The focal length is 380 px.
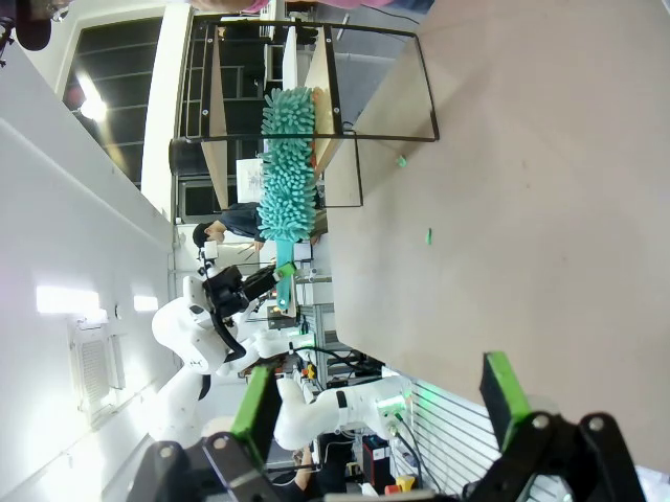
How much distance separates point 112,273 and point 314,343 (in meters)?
2.347

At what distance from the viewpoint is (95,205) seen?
3.048 m

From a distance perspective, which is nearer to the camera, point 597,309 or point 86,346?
point 597,309

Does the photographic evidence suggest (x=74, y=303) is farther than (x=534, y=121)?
Yes

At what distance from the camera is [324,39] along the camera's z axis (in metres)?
0.498

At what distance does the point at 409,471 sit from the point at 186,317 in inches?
30.36

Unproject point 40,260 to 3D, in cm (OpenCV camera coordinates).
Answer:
(-199.3, -1.1, 210.8)

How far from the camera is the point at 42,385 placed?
1939 millimetres

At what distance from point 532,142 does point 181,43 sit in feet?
20.465

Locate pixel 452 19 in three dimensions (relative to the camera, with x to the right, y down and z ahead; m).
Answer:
(0.178, -0.349, 0.450)

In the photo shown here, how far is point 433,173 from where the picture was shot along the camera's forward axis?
1.874 feet

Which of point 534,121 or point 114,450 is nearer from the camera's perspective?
point 534,121

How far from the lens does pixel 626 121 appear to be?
0.747ft

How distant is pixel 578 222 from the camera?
0.302 metres

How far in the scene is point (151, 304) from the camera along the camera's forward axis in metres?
4.446

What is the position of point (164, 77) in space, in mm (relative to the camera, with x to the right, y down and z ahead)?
(-2489, -2807, 4966)

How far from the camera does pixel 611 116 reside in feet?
0.796

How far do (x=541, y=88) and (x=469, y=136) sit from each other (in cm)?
14.8

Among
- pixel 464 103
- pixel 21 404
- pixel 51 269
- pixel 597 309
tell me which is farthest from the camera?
pixel 51 269

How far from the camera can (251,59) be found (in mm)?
5271

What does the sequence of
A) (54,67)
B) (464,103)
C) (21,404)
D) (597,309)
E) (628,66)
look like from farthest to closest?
(54,67) > (21,404) > (464,103) > (597,309) > (628,66)

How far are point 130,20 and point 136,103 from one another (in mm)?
1713

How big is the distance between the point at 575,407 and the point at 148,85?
619.5 cm
